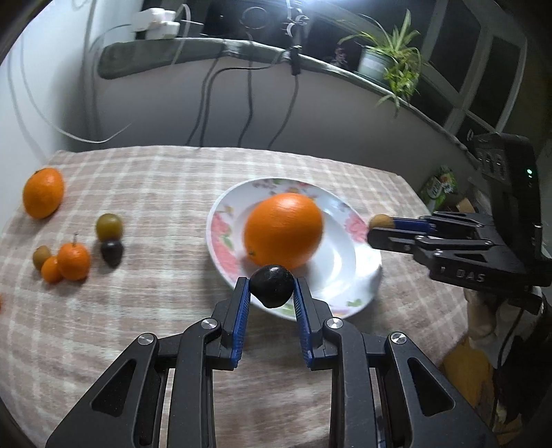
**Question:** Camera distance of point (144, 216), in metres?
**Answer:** approximately 0.207 m

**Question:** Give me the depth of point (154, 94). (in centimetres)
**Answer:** approximately 34.0 cm

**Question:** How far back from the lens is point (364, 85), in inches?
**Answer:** approximately 16.1 in

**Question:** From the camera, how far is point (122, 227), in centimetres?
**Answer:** approximately 17.8 cm

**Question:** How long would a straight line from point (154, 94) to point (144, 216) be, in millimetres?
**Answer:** approximately 329 mm

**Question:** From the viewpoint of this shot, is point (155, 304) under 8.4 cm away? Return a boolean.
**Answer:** false

